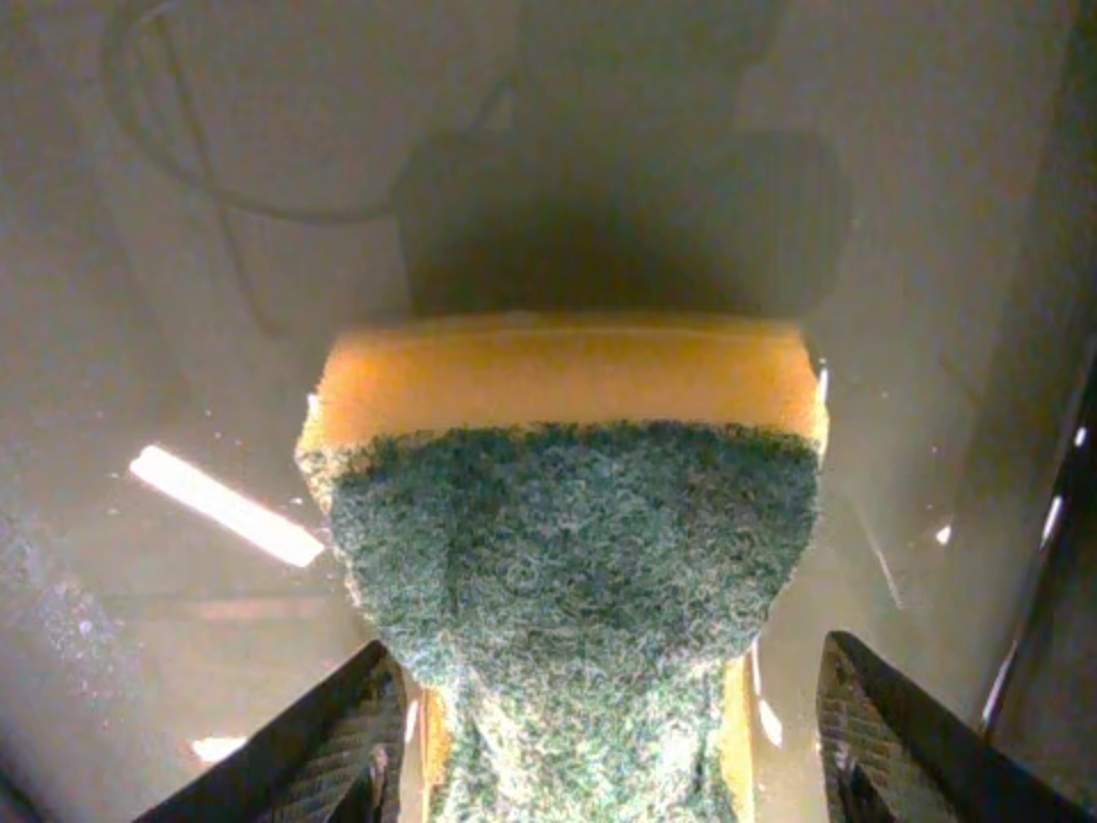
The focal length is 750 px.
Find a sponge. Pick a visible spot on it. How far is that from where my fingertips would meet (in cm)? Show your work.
Where the fingertips would meet: pixel (608, 675), depth: about 9.5 cm
Sponge: pixel (561, 460), depth: about 7.5 cm
Ahead = object depth - fingertip depth = 7.5 - 9.5 = -2.0 cm
Right of the fingertips: about -0.5 cm
Down from the fingertips: about -2.9 cm
Straight-line distance = sqrt(ahead^2 + right^2 + down^2) = sqrt((-2.0)^2 + (-0.5)^2 + (-2.9)^2) = 3.6 cm
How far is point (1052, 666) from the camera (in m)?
0.11
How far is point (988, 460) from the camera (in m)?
0.10
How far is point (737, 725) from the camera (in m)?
0.10
